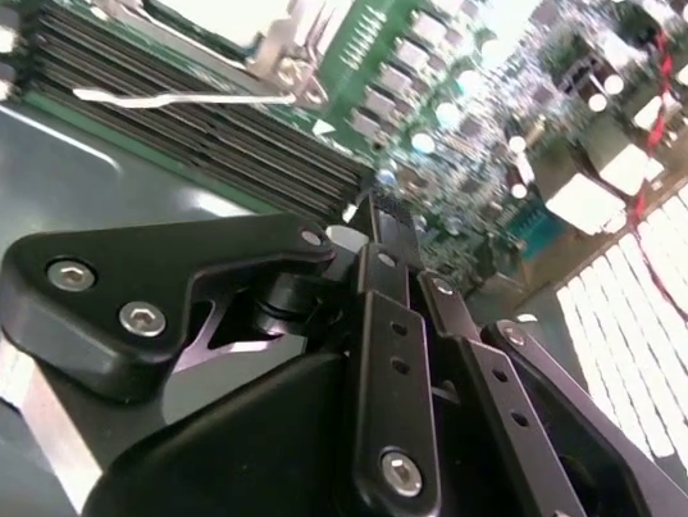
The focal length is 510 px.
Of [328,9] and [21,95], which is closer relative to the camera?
[328,9]

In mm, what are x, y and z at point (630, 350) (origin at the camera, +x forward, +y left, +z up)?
(163, -92, -30)

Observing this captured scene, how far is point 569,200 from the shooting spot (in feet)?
0.61

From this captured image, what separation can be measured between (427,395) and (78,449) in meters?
0.05

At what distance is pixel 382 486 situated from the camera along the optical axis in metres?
0.06

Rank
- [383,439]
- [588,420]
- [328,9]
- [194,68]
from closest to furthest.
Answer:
[383,439] < [588,420] < [328,9] < [194,68]

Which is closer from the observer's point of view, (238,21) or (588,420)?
(588,420)

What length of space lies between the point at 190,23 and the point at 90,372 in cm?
14.7

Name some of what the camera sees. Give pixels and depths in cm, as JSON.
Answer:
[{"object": "thin silver lever rod", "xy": [186, 96], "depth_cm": 19.8}]

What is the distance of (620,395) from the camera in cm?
16.0

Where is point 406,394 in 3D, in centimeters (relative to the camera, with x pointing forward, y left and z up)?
(7.8, -1.0, -2.1)

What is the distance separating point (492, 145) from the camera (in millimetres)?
204

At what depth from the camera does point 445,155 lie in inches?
8.22

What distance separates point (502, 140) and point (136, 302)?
0.17m

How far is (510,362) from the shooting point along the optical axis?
0.333 feet

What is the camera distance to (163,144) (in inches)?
8.38

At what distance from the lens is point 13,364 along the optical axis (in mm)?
72
